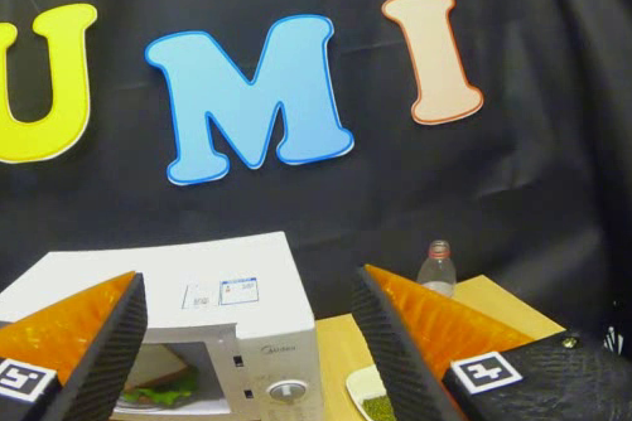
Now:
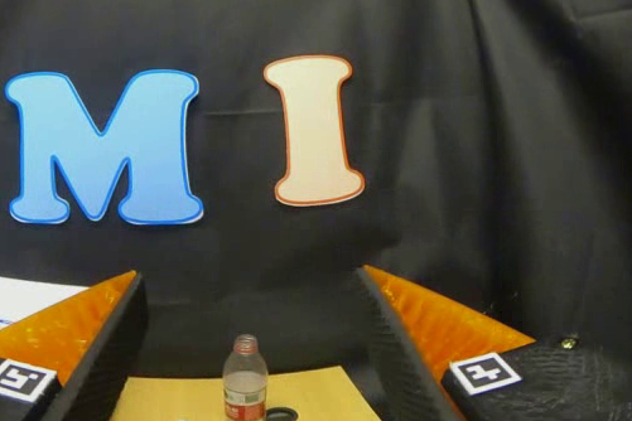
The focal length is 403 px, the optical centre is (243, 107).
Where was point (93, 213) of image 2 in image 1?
[253, 161]
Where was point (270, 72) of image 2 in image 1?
[388, 8]
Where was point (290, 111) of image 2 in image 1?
[412, 41]
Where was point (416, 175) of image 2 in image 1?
[520, 88]
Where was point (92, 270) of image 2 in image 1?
[256, 220]
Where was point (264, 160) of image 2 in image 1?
[397, 87]
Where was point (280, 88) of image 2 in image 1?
[399, 22]
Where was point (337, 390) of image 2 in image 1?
[492, 297]
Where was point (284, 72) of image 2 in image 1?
[399, 7]
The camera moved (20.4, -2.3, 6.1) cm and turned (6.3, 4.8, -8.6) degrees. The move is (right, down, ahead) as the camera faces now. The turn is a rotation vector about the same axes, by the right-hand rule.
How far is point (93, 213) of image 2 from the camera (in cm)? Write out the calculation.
Same point in image 1: (253, 161)
Lens distortion: too large to triangulate
Estimated depth ~ 64.2 cm
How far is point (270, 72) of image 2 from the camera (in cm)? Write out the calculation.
Same point in image 1: (388, 8)
Lens distortion: too large to triangulate
Estimated depth ~ 72.5 cm
